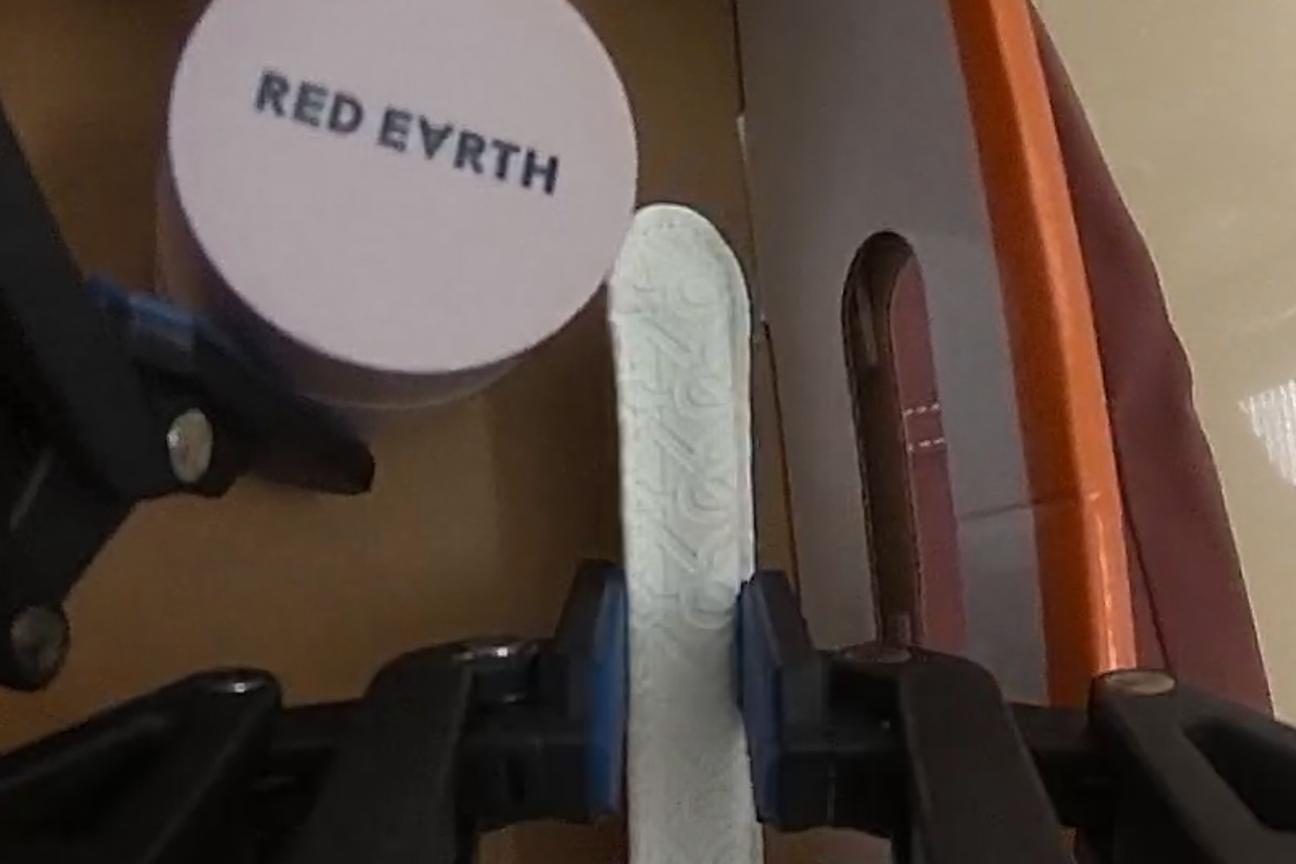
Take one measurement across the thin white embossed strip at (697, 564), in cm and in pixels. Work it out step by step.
True size ~ 1.6 cm
Edge pixels: (621, 566), (754, 563)
Size in pixels = sqrt((754 - 621)**2 + (566 - 563)**2) = 133 px
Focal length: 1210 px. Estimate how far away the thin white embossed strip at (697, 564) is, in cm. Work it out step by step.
Depth = focal length * true size / size in pixels = 1210 * 1.6 / 133 = 14.6 cm
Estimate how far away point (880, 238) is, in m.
0.17
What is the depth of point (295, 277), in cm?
12.1
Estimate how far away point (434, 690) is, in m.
0.09
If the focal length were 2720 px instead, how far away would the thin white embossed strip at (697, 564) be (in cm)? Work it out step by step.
Depth = focal length * true size / size in pixels = 2720 * 1.6 / 133 = 32.7 cm
